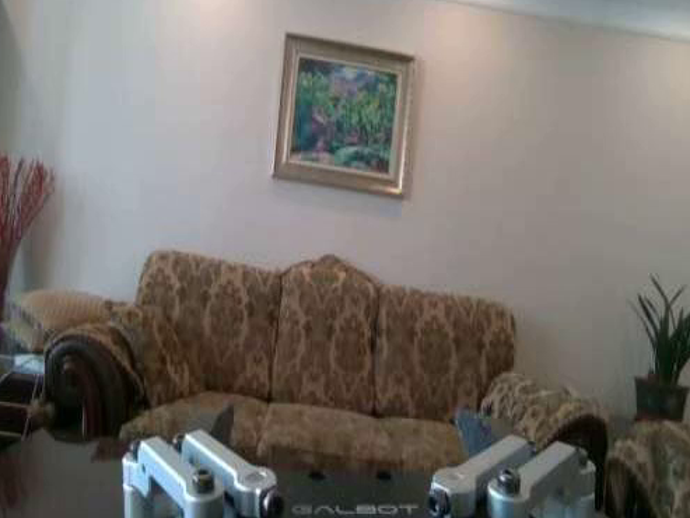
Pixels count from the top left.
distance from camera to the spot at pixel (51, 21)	2.65 m
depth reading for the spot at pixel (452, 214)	2.86 m
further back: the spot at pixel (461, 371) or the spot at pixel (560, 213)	The spot at pixel (560, 213)
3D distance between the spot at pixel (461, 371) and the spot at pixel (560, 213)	1.10 m
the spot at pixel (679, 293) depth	2.75 m
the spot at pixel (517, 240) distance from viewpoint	2.89 m
